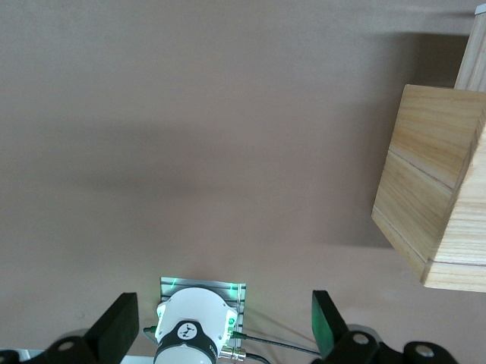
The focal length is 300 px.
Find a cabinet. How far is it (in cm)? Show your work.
Pixel: (433, 197)
Opposite edges: (428, 87), (428, 287)
Apparent span = 287 - 87 = 200 px
Actual span: about 28.0 cm
Distance from the camera = focal length * actual span / apparent span = 300 * 28.0 / 200 = 42.0 cm
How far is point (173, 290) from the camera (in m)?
0.659
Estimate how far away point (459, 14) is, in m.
0.450
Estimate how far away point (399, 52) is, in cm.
47.1
